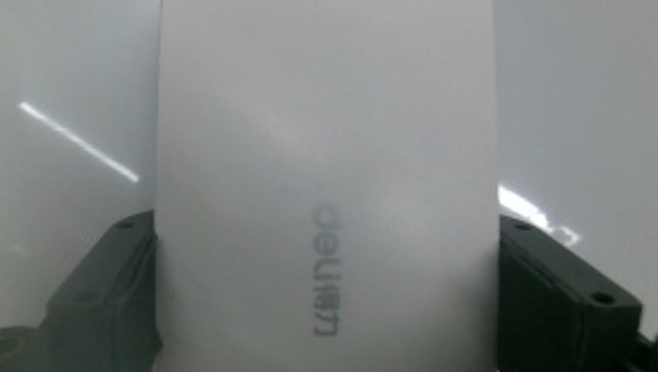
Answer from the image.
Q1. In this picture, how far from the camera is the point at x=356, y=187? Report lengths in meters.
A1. 0.085 m or so.

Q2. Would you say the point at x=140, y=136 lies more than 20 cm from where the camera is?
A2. no

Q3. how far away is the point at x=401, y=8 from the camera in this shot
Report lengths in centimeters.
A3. 9.0 cm.

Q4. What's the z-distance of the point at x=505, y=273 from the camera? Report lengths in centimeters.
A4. I'd say 8.7 cm.

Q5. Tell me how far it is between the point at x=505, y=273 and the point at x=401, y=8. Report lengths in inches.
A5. They're about 1.9 in apart.

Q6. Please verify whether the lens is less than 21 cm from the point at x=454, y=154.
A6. yes

